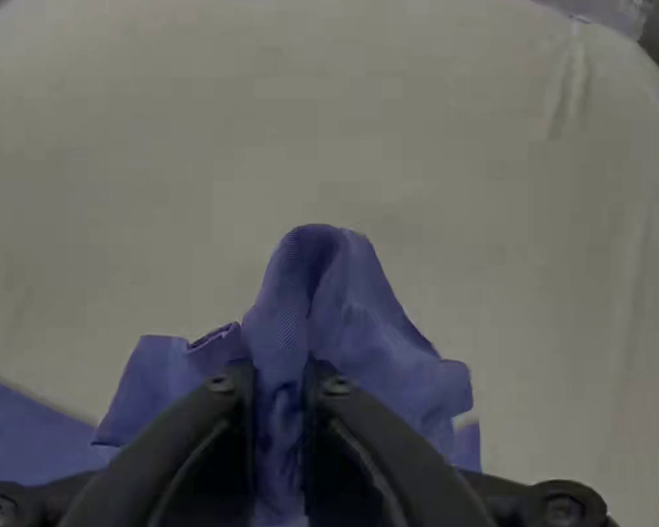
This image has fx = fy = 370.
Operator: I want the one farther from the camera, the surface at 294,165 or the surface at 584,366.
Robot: the surface at 294,165
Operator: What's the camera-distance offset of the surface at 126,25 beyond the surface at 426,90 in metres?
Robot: about 0.070 meters
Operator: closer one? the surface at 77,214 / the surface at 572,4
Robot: the surface at 77,214
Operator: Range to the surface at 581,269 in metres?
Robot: about 0.343 meters
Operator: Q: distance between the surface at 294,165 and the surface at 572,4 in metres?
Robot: about 3.521 meters
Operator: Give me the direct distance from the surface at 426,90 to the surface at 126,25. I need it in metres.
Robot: about 0.567 meters
